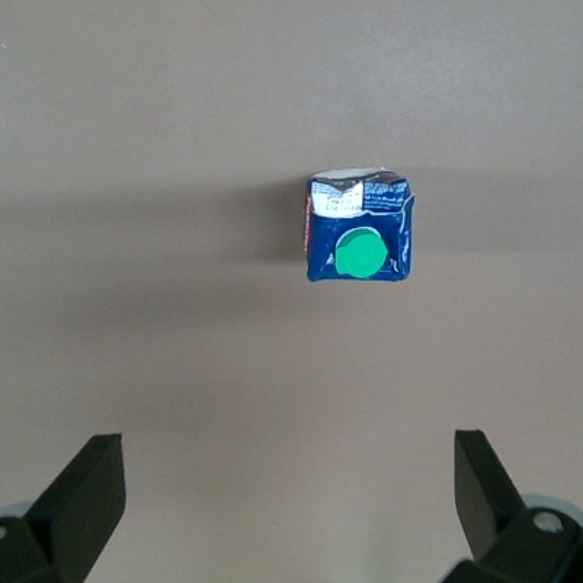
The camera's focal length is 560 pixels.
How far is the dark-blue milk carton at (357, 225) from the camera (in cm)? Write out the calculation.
Actual size ≈ 7.0 cm
Edge pixels: (306, 225), (410, 225)
Size in the image = 410 − 306 = 104 px
Depth = focal length × actual size ÷ size in the image = 560 × 7.0 ÷ 104 = 37.7 cm
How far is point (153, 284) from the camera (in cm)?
57.6
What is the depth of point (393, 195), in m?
0.362
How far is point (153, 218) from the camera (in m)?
0.563
